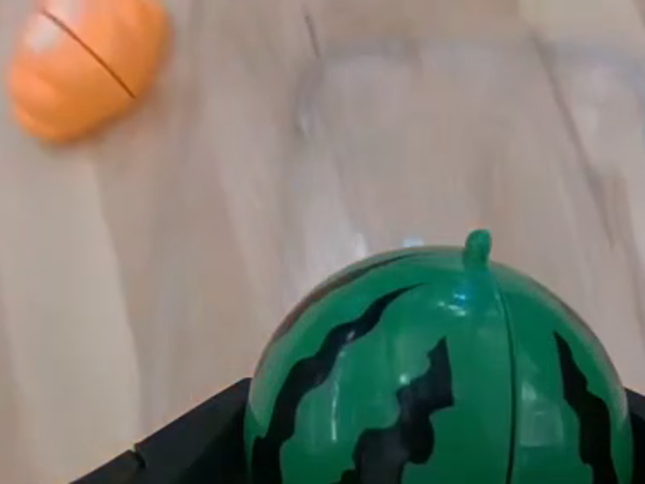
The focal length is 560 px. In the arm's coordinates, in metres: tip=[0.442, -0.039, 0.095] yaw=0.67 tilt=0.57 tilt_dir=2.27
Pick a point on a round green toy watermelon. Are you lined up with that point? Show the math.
Round green toy watermelon: pixel (438, 428)
Where the gripper would land: (438, 411)
Offset right in the picture ≈ -0.003 m
Offset up in the picture ≈ -0.004 m
Picture right, in the arm's axes = (cos(yaw), sin(yaw)) = (cos(0.67), sin(0.67)) = (0.784, 0.621)
Picture up, in the arm's axes = (-sin(yaw), cos(yaw)) = (-0.621, 0.784)
Move = offset right × picture right + offset up × picture up = -0.003 × (0.784, 0.621) + (-0.004) × (-0.621, 0.784) = (0.000, -0.005) m
Target = tip + move = (0.442, -0.039) + (0.000, -0.005) = (0.442, -0.044) m
Length of the move = √(0.000² + (-0.005)²) = 0.005 m
Lined up (within 0.02 m)? 0.005 < 0.02, so yes
